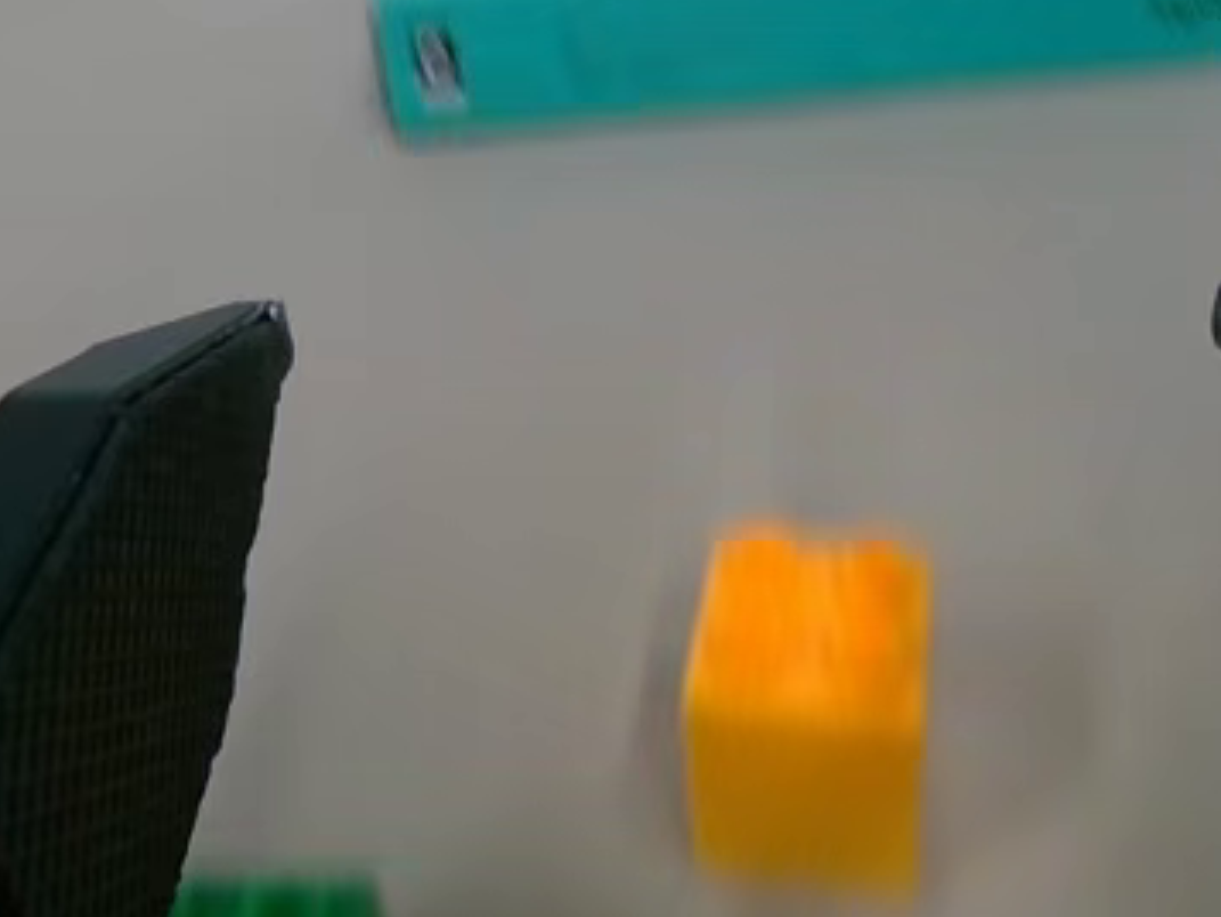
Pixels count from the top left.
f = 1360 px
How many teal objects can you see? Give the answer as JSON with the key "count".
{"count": 1}
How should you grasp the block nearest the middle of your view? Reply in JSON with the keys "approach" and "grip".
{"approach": "centre the open jaws over the block and move in so one finger is on each side", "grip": "close gently on two opposite flat sides, then lift"}
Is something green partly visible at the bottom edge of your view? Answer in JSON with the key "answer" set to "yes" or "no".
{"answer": "yes"}
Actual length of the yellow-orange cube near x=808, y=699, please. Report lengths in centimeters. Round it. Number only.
5
